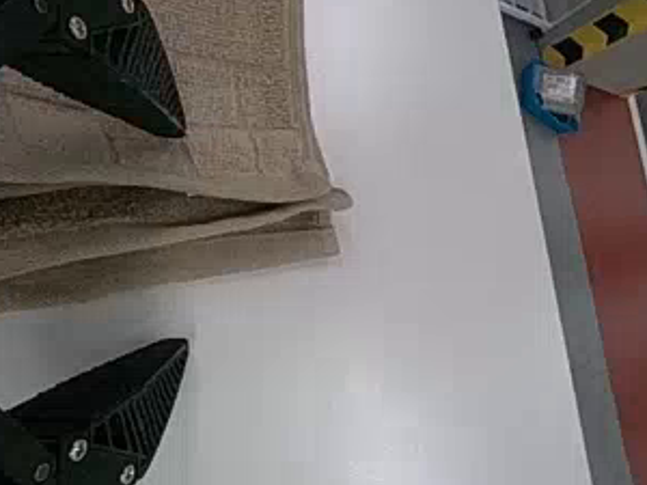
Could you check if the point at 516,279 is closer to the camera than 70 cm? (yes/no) Yes.
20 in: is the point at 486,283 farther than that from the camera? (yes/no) No.
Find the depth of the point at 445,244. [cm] 28.9 cm.
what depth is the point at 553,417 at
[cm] 30.7 cm.
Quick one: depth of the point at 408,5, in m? 0.316 m.
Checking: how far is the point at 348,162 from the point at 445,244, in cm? 8.2 cm.
